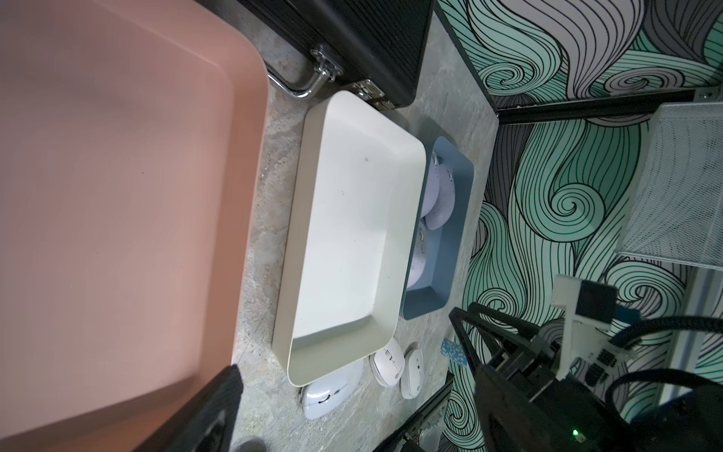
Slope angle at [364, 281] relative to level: 0 deg
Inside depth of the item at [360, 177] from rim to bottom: 37 mm
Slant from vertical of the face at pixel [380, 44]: 89 deg
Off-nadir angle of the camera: 49 deg
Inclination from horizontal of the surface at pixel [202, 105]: 2 deg
